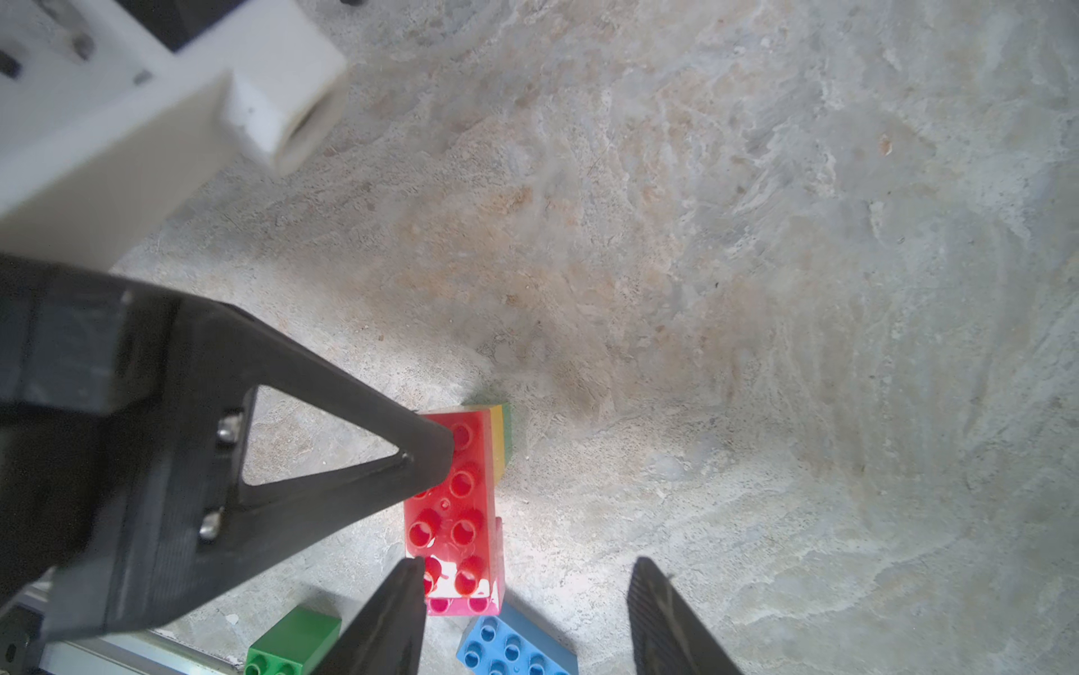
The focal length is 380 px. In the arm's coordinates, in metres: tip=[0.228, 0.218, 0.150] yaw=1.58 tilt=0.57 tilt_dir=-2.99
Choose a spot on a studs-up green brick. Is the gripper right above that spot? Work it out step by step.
Studs-up green brick: pixel (294, 645)
Going straight down, the gripper lands at: (547, 467)
Gap right in the picture ~ -0.141 m
Gap up in the picture ~ -0.090 m
Picture right, in the arm's axes = (cos(yaw), sin(yaw)) = (cos(1.58), sin(1.58)) = (-0.009, 1.000)
Picture up, in the arm's axes = (-sin(yaw), cos(yaw)) = (-1.000, -0.009)
Move = gap right * picture right + gap up * picture up = -0.141 * (-0.009, 1.000) + (-0.090) * (-1.000, -0.009) = (0.091, -0.140) m
New position = tip + move = (0.228, 0.218) + (0.091, -0.140) = (0.319, 0.078) m
Length of the move = sqrt(0.091**2 + (-0.140)**2) = 0.167 m
Lined up (within 0.02 m)? 0.167 >= 0.02, so no
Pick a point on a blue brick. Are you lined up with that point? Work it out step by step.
Blue brick: pixel (507, 645)
Going straight down, the gripper lands at: (547, 467)
Gap right in the picture ~ -0.021 m
Gap up in the picture ~ -0.089 m
Picture right, in the arm's axes = (cos(yaw), sin(yaw)) = (cos(1.58), sin(1.58)) = (-0.009, 1.000)
Picture up, in the arm's axes = (-sin(yaw), cos(yaw)) = (-1.000, -0.009)
Move = gap right * picture right + gap up * picture up = -0.021 * (-0.009, 1.000) + (-0.089) * (-1.000, -0.009) = (0.089, -0.020) m
New position = tip + move = (0.228, 0.218) + (0.089, -0.020) = (0.317, 0.198) m
Length of the move = sqrt(0.089**2 + (-0.020)**2) = 0.091 m
Lined up (within 0.02 m)? 0.091 >= 0.02, so no
